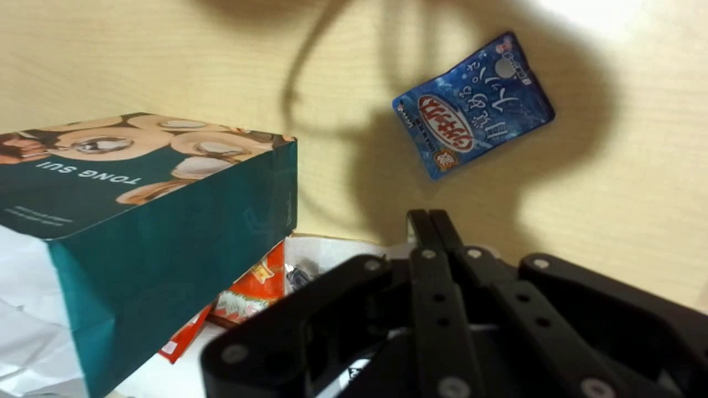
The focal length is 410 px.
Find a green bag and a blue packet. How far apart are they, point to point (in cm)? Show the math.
Green bag: at (182, 265), depth ≈ 28.4 cm
Blue packet: at (476, 108), depth ≈ 36.2 cm
Offset across the image ≈ 26.2 cm
Depth offset = 36.2 − 28.4 = 7.8 cm
Total distance = √(offset across the image² + depth offset²) = √(26.2² + 7.8²) = 27.3 cm
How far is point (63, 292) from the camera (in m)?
0.205
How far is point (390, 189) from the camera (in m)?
0.427
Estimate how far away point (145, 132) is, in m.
0.398
